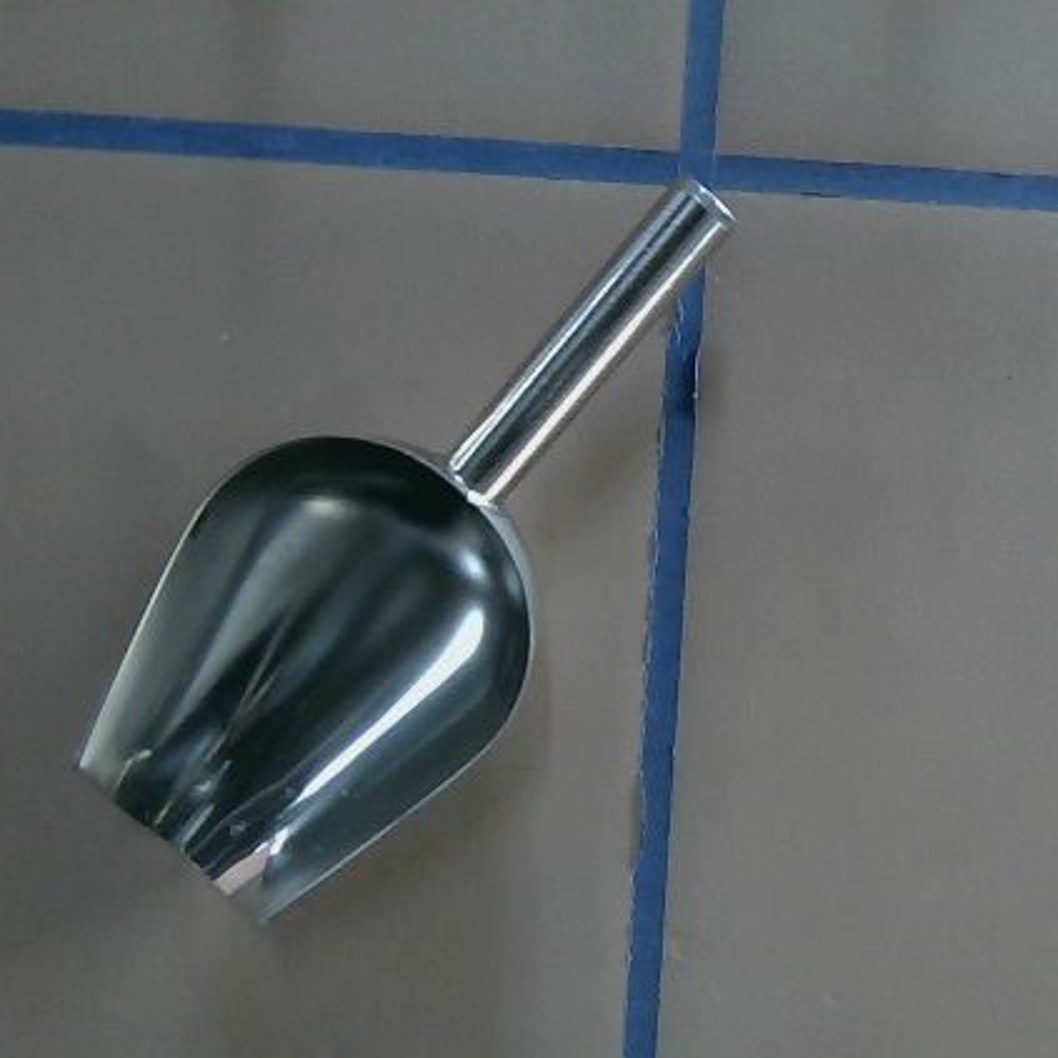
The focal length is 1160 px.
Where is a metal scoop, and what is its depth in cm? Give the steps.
Pixel: (331, 651)
Endpoints: (172, 841), (699, 186)
Apparent size = sqrt((699 - 172)^2 + (841 - 186)^2) = 841 px
Real size: about 22.8 cm
Depth = focal length * real size / apparent size = 1160 * 22.8 / 841 = 31.4 cm
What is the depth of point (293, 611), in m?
0.309
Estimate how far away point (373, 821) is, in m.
0.317
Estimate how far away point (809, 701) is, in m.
0.345
